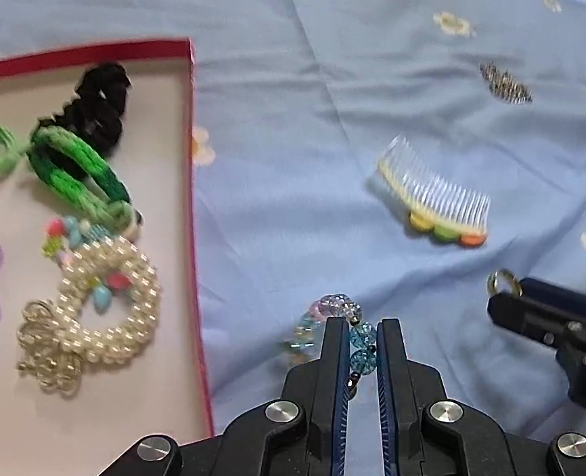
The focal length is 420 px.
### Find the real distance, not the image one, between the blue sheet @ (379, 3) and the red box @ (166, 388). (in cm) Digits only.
41.3

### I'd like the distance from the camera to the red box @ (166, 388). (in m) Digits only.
0.182

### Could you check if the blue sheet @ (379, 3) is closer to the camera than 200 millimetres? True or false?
False.

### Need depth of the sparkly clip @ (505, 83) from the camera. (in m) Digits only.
0.362

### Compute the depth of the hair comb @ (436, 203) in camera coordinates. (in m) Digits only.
0.261

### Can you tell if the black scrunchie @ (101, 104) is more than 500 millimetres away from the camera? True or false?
False.

